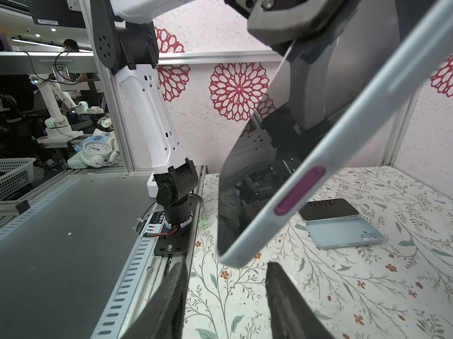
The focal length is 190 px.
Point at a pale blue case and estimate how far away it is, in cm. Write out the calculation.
Position in the image: (341, 232)
Opposite edges: (311, 235), (376, 229)
Apparent span = sqrt((376 - 311)^2 + (235 - 229)^2) = 65 px
True span: about 15.5 cm
Distance = focal length * true span / apparent span = 190 * 15.5 / 65 = 45.3 cm
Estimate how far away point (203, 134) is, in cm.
72.4
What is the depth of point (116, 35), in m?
0.302
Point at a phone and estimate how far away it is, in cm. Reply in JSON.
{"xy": [332, 208], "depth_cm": 50.1}
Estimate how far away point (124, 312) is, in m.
0.304
